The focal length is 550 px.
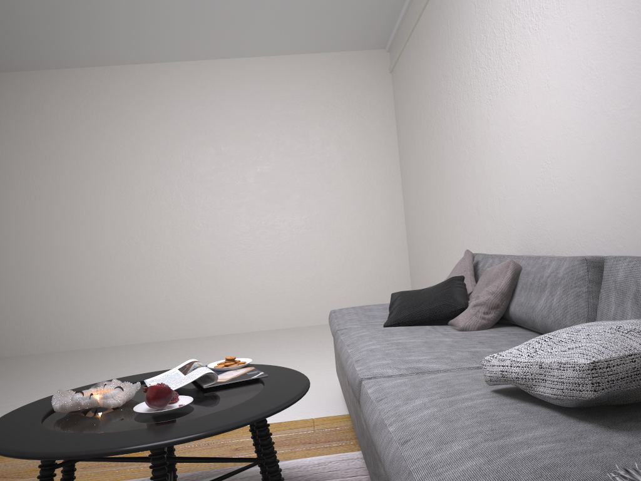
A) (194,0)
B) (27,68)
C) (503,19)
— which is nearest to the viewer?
(503,19)

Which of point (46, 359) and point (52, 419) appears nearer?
point (52, 419)

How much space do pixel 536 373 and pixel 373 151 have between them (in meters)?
5.57

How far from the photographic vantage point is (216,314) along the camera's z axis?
6.44 m

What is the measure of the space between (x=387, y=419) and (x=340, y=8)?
16.1ft

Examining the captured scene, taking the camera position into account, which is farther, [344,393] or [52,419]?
[344,393]

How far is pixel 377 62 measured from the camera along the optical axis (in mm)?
6664

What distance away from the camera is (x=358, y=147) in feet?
21.7

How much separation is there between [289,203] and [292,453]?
173 inches

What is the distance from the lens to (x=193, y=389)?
1.83 metres

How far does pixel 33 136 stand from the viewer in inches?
249

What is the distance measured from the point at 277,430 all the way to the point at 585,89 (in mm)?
2121

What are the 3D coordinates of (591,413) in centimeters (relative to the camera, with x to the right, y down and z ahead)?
(53, 37, 118)

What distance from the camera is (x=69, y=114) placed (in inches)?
250

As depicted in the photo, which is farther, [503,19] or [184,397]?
[503,19]

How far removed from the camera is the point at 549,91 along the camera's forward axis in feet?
9.04

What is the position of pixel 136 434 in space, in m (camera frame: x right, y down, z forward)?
(-0.51, 0.48, 1.36)

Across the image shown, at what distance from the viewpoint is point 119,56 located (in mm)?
6130

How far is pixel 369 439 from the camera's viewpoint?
1.66m

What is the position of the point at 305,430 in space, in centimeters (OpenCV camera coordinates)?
(-18, 91, 266)

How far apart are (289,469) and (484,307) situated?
3.48ft

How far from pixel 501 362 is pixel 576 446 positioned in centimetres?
36

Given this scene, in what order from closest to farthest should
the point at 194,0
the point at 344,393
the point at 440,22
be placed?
1. the point at 344,393
2. the point at 440,22
3. the point at 194,0
